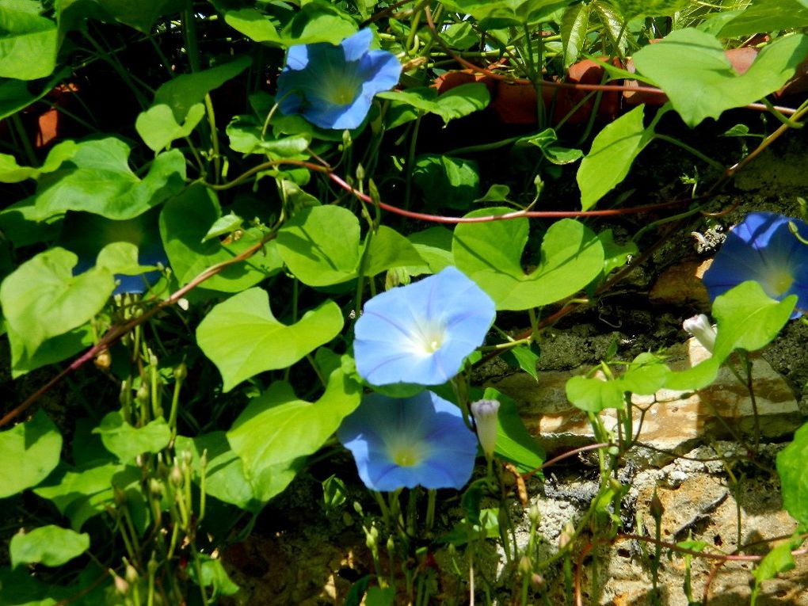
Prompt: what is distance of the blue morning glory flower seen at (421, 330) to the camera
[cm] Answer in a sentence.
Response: The distance between the lens and the blue morning glory flower seen at (421, 330) is 69.1 cm.

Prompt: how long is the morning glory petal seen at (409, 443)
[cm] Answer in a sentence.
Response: In real life, the morning glory petal seen at (409, 443) is about 7.4 cm long.

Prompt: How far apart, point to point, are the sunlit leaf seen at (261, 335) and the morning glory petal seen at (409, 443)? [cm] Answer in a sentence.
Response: Taking depth into account, the sunlit leaf seen at (261, 335) and the morning glory petal seen at (409, 443) are 9.9 cm apart.

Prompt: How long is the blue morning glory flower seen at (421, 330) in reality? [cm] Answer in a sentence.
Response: The overall length of the blue morning glory flower seen at (421, 330) works out to 7.7 cm.

